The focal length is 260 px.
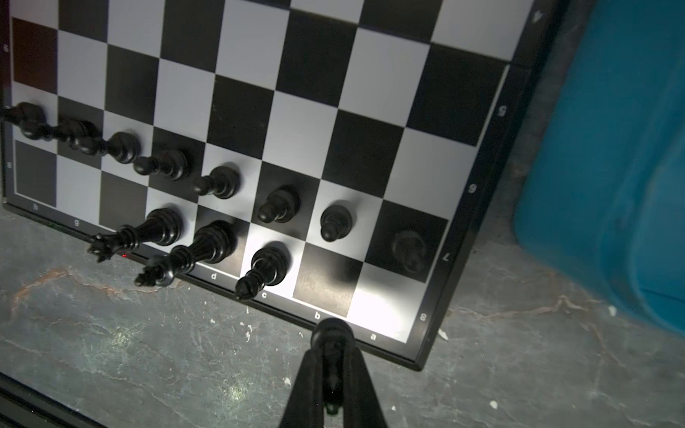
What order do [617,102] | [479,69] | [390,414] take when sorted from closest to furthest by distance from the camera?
[617,102] < [479,69] < [390,414]

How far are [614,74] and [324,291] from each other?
0.136 meters

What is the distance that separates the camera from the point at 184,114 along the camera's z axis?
0.128m

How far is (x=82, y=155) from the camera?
0.464ft

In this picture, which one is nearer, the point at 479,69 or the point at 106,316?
the point at 479,69

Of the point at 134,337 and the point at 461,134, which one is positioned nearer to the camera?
the point at 461,134

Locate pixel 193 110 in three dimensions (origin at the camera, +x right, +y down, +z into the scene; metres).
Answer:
(-0.076, -0.049, 0.127)

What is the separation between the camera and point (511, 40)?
0.105m

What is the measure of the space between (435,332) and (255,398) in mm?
133

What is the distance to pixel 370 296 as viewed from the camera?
0.133 metres

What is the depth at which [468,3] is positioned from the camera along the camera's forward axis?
10.4 centimetres

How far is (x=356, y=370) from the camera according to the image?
7.9 cm

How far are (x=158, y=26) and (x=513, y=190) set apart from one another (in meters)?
0.190

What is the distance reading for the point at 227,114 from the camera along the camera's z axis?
4.93 inches

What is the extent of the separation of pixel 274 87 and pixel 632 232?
13.6 cm

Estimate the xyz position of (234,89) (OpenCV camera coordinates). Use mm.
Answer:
(-53, -57, 123)

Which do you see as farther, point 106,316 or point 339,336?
point 106,316

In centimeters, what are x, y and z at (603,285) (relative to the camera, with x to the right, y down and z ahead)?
(8.0, 2.1, 8.3)

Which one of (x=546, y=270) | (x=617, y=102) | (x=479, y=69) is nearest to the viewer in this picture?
(x=617, y=102)

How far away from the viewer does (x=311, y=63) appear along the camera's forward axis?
0.380ft

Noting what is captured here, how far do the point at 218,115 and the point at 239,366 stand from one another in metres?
0.152

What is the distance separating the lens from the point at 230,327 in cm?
16.8

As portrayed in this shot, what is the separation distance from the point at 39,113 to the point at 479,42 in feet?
0.759
